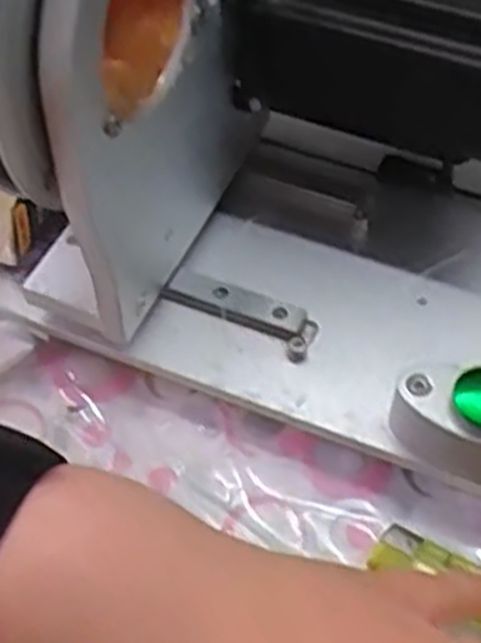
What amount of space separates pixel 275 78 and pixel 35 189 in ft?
0.449

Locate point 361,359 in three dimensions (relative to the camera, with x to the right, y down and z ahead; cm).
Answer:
(4.7, 1.5, 36.7)

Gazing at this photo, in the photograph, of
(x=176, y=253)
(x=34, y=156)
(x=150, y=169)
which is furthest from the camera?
(x=176, y=253)

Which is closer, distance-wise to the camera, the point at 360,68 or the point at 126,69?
the point at 126,69

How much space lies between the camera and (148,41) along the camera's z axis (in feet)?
1.065

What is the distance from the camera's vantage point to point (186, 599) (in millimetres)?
216

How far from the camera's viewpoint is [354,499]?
351 millimetres

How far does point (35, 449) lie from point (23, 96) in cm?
9.7

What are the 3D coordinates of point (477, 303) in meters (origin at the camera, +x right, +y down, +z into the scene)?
(0.095, -0.007, 0.384)

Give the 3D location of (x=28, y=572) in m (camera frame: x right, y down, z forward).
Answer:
(-0.049, 0.057, 0.216)

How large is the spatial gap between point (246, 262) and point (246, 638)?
0.676 feet

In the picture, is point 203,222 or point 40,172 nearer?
point 40,172

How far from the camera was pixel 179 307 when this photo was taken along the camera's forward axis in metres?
0.382

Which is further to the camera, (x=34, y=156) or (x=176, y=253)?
(x=176, y=253)

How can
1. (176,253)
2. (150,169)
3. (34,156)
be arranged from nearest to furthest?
(34,156)
(150,169)
(176,253)

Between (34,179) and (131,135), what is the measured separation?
0.115ft

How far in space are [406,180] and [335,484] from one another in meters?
0.143

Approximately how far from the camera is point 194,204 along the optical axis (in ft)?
1.233

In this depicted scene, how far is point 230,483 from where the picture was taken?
0.360m

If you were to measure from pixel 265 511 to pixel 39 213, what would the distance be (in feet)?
0.491

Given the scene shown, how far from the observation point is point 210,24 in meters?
0.329

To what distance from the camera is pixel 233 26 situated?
347mm

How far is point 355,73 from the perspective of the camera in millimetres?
418
